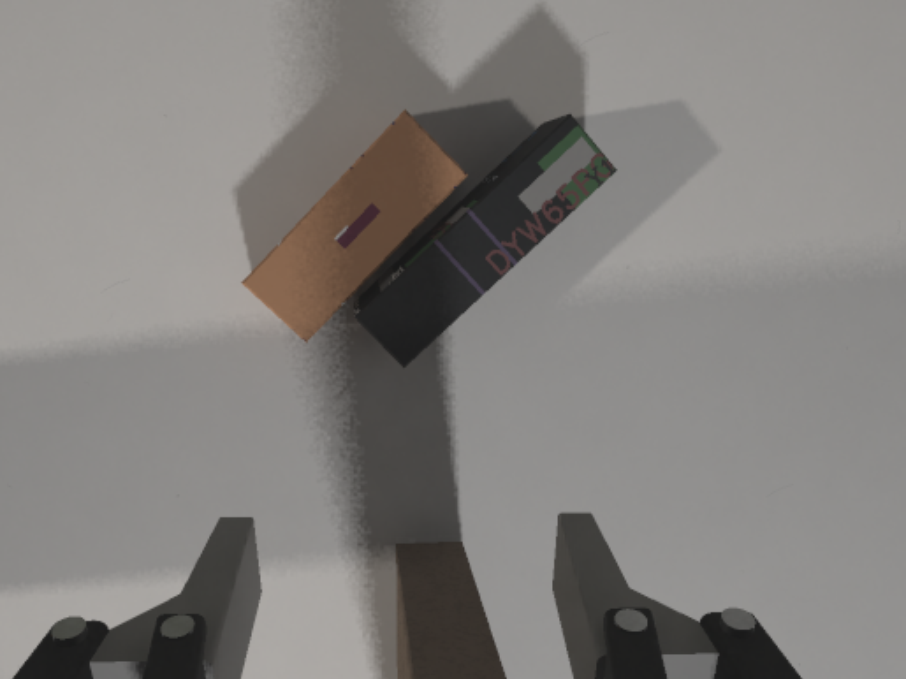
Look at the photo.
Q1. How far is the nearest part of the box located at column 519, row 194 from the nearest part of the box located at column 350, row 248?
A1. 0.2in

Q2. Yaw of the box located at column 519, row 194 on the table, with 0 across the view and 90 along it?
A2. 42 deg

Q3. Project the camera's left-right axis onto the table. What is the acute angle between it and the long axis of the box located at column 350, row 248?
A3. 45 deg

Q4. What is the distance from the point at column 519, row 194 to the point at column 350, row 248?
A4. 2.2in

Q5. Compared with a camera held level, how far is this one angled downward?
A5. 78 deg

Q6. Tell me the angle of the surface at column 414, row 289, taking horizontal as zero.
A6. 0 deg

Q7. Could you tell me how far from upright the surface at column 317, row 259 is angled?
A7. 90 deg

